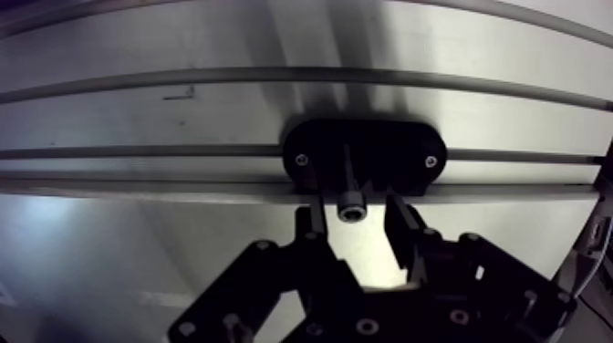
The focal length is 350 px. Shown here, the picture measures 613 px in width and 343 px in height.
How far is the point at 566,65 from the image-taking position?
0.175m

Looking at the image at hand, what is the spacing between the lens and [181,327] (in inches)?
3.44

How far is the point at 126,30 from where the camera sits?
0.572 ft

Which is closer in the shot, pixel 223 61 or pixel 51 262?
pixel 223 61

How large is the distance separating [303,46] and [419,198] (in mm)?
124

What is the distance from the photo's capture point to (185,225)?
24.1 centimetres

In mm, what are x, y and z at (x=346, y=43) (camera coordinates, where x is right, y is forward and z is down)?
(29, 180, -72)

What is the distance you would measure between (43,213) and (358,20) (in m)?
0.280

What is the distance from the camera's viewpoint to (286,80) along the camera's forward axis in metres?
0.194

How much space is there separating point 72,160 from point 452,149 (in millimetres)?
274

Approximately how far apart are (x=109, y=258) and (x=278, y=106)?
0.198 metres

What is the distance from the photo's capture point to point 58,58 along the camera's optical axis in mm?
181

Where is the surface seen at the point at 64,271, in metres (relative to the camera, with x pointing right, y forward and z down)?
(-0.226, 0.283, 0.095)

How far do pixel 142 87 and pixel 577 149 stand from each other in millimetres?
319

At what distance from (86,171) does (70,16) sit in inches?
4.55

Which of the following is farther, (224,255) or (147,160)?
(224,255)

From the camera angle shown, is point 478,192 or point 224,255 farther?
point 224,255

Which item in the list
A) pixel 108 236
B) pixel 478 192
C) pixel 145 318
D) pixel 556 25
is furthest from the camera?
pixel 145 318

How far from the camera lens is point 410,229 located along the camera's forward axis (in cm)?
14.1

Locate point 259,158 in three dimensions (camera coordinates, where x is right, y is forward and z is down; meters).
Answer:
(-0.021, 0.222, -0.011)

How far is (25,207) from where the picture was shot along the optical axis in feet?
0.781

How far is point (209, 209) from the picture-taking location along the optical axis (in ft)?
0.759

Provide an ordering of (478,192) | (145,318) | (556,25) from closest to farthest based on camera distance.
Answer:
(556,25), (478,192), (145,318)
